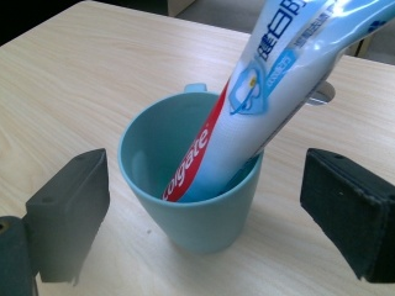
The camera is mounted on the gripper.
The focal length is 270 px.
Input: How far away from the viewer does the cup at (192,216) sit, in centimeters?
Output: ~14.0cm
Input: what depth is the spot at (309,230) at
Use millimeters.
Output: ~220mm
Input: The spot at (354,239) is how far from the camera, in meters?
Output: ~0.076m
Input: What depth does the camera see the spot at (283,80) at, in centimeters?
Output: ~10.9cm
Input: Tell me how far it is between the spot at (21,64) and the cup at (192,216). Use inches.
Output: ~18.4in
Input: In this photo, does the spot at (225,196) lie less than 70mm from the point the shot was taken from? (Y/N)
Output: N
